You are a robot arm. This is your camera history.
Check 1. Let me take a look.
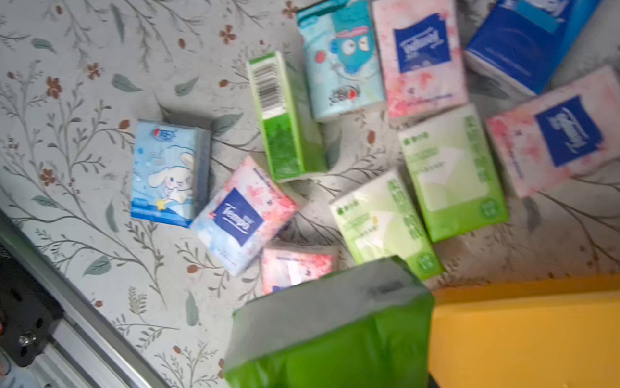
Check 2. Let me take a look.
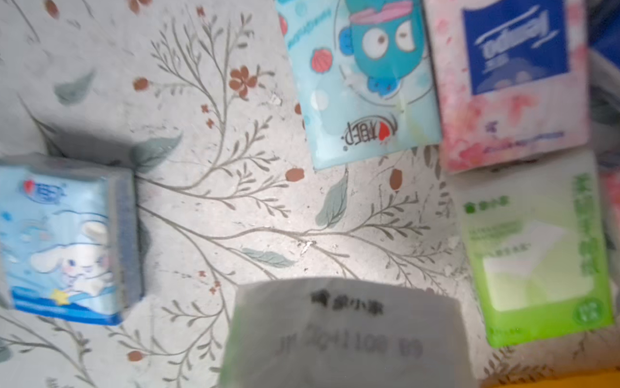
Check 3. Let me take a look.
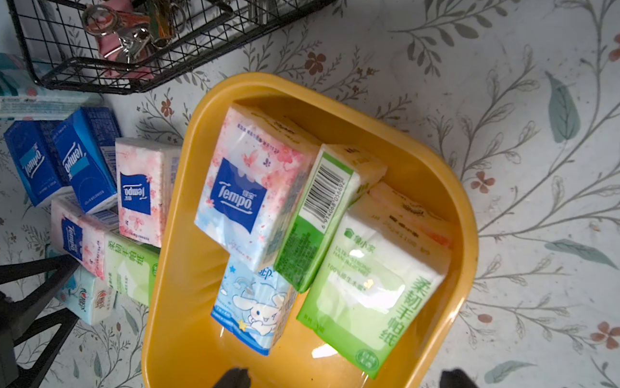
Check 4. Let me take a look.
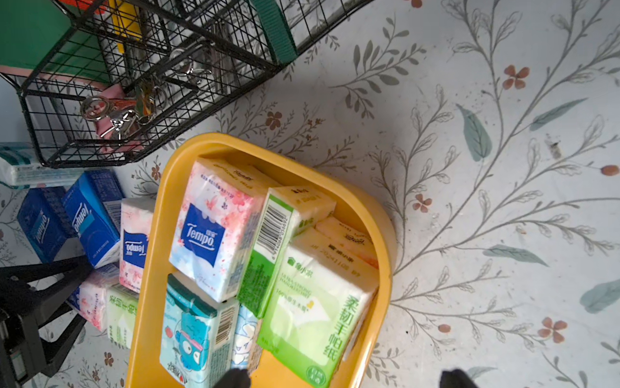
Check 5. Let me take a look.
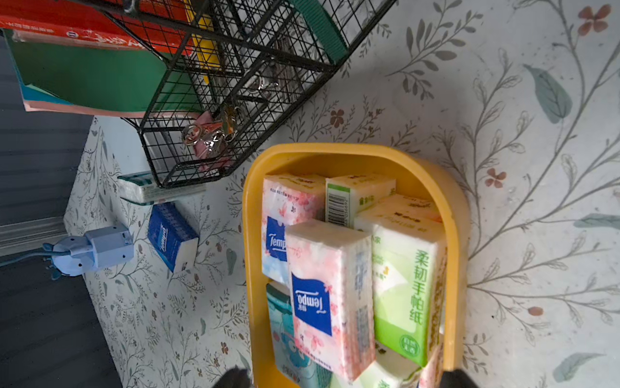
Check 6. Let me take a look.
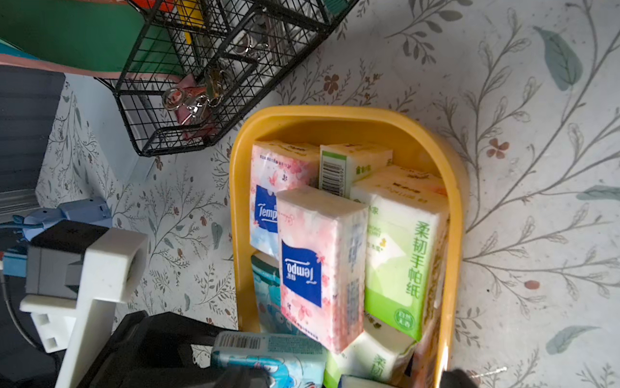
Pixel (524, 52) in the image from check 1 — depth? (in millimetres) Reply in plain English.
187 mm or so.
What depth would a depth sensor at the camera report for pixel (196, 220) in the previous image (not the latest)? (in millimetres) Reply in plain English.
The camera is 449 mm from pixel (196, 220) in the previous image (not the latest).
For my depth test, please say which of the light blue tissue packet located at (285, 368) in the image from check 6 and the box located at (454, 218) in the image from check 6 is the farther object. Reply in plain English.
The light blue tissue packet is further.
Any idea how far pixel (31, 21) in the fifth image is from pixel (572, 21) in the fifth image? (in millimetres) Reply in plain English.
Estimated: 387 mm.
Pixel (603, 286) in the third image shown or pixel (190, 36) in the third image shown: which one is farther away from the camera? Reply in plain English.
Pixel (190, 36) in the third image shown lies farther out.
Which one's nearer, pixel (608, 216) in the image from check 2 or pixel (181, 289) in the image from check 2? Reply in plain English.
Pixel (608, 216) in the image from check 2 is closer to the camera.
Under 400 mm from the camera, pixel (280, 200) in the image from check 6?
Yes
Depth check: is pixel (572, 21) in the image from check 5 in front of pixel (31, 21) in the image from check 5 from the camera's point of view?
Yes
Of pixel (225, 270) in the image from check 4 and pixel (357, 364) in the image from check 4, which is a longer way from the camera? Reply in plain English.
Pixel (225, 270) in the image from check 4 is the more distant one.
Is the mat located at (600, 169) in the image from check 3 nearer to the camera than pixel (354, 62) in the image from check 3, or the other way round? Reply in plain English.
Looks like the mat located at (600, 169) in the image from check 3.
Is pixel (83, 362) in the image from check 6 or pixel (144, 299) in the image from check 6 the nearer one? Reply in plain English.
Closer: pixel (83, 362) in the image from check 6
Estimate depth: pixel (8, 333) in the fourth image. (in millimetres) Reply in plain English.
It's roughly 280 mm from the lens.
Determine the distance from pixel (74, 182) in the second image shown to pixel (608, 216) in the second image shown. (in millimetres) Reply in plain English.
Looks like 226 mm.
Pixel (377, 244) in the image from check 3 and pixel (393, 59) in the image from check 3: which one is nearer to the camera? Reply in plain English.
Pixel (377, 244) in the image from check 3 sits closer.
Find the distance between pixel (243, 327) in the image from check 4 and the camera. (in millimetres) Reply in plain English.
Roughly 240 mm from the viewpoint.
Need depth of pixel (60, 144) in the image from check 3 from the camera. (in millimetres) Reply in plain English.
Somewhere near 318 mm.
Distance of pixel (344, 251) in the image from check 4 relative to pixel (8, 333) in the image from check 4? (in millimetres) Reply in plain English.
~276 mm
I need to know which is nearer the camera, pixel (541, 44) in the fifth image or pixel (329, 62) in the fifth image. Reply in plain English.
That's pixel (541, 44) in the fifth image.
